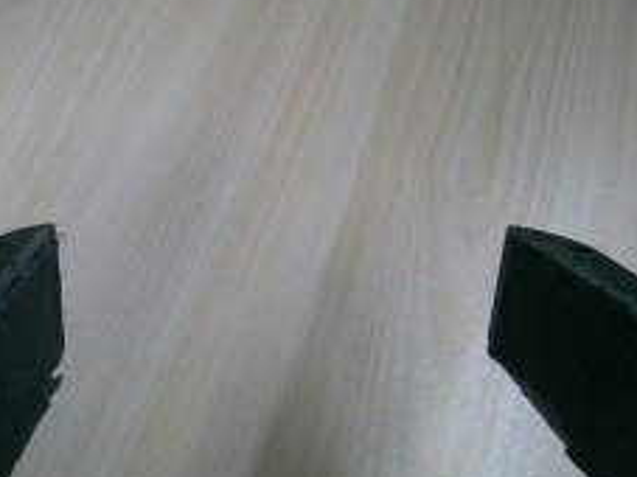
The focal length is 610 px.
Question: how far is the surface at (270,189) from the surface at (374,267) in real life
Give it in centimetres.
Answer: They're about 3.8 cm apart.

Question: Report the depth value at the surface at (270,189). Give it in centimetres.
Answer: Roughly 18.3 cm from the viewpoint.

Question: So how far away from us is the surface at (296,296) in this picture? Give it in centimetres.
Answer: Its depth is about 16.8 cm.

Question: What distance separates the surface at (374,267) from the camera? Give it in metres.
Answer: Its depth is about 0.175 m.

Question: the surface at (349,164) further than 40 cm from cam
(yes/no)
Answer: No.

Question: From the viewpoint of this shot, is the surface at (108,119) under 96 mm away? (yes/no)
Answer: No.

